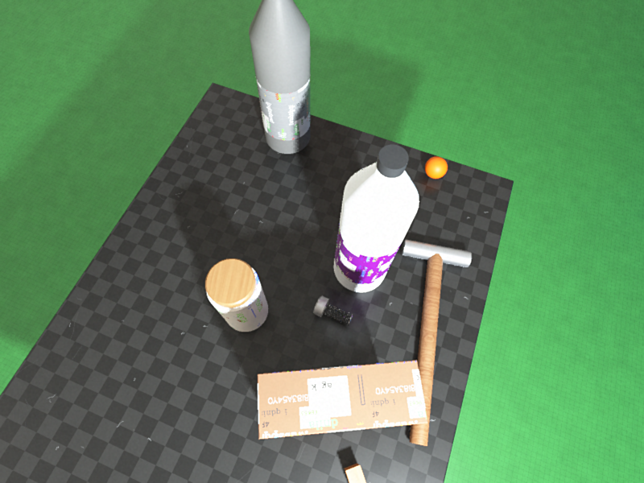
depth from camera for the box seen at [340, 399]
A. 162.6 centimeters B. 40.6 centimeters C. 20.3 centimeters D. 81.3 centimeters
B
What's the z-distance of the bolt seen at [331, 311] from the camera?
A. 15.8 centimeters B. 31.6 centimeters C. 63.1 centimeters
C
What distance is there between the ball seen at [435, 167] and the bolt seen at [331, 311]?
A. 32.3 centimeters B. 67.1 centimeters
A
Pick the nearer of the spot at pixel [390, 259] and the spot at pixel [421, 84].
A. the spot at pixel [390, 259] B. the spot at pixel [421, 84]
A
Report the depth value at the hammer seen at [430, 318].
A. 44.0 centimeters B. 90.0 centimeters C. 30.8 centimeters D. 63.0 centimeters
D
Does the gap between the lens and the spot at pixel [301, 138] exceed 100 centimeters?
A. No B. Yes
A
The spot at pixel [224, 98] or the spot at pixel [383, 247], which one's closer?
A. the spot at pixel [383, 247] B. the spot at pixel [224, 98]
A
